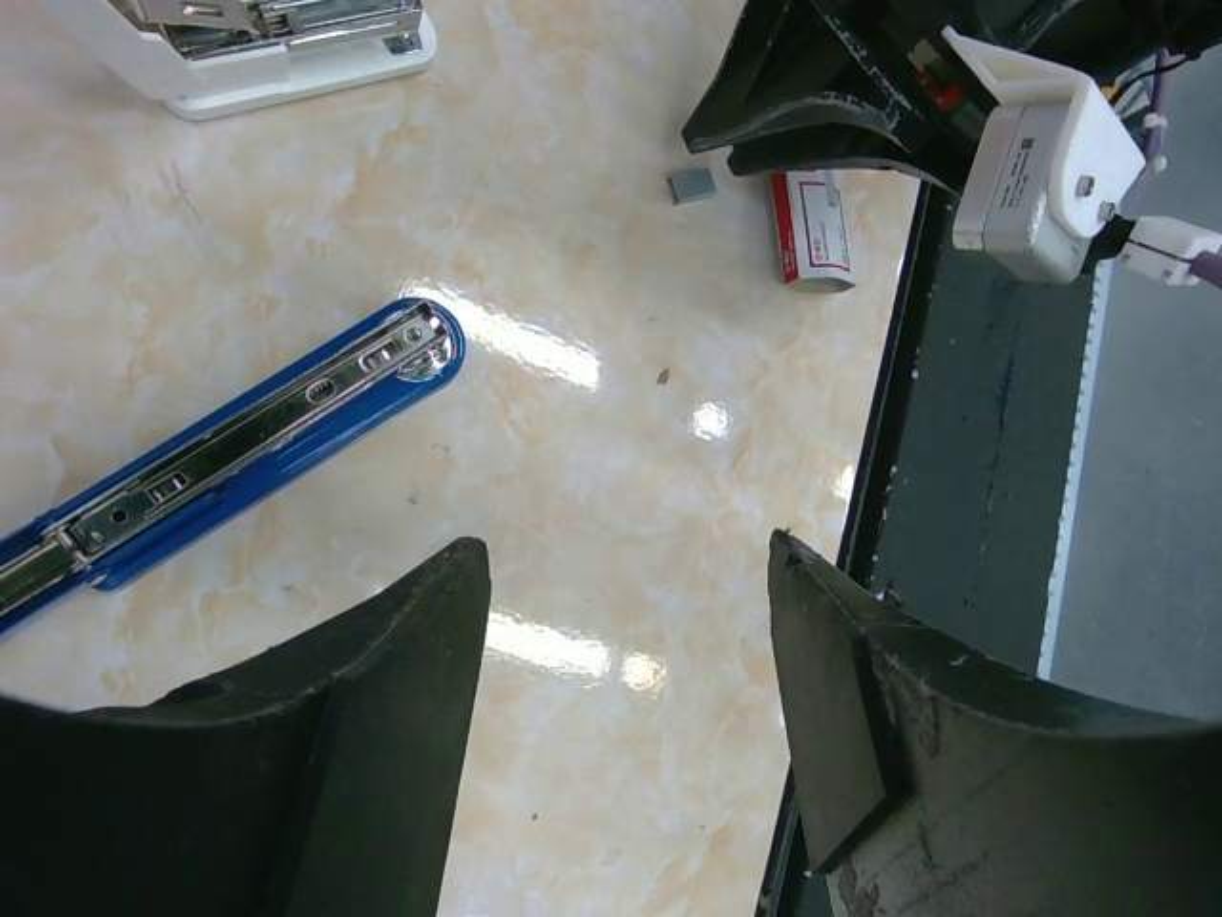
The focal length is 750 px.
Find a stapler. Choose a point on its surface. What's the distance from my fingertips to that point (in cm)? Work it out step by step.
Where the fingertips would meet: at (625, 556), depth: about 14.9 cm
Stapler: at (214, 58), depth: about 24.9 cm
Ahead = object depth - fingertip depth = 24.9 - 14.9 = 10.0 cm
Right of the fingertips: about -13.8 cm
Down from the fingertips: about -15.5 cm
Distance = sqrt(ahead^2 + right^2 + down^2) = sqrt(10.0^2 + (-13.8)^2 + (-15.5)^2) = 23.0 cm
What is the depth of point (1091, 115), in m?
0.20
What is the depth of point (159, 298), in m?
0.26
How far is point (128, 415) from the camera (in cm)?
25.3
